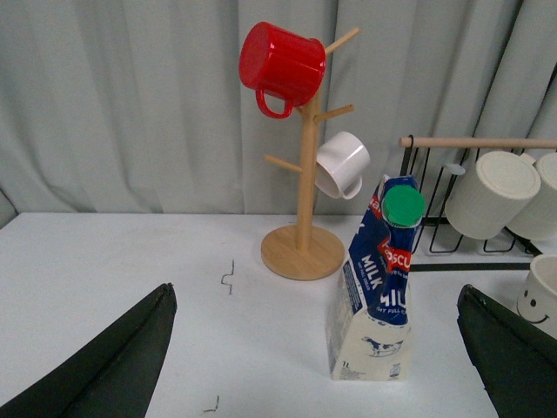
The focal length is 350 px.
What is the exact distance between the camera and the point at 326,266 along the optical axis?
0.487m

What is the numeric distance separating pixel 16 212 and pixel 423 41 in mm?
719

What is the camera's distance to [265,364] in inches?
14.46

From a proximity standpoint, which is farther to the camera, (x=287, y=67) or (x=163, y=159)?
(x=163, y=159)

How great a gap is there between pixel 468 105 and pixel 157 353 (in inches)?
21.15

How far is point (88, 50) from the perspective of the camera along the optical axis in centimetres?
44.2

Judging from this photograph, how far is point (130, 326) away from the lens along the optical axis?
7.9 cm

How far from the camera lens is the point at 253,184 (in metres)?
0.570

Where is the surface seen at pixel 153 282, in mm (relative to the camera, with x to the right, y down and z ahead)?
(-171, 93, 474)

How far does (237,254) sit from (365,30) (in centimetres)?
35.1

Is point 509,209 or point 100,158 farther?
point 100,158

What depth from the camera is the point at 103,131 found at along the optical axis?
1.665 ft

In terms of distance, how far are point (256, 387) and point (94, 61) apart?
447 mm

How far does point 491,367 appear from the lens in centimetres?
8.6

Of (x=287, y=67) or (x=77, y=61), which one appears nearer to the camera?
(x=287, y=67)

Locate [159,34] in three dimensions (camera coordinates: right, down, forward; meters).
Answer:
(-0.149, -0.225, 0.432)

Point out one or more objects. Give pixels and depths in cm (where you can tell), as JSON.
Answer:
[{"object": "cup", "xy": [545, 296]}, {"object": "milk", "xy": [379, 287], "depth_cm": 27.7}]

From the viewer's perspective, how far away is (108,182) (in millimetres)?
568
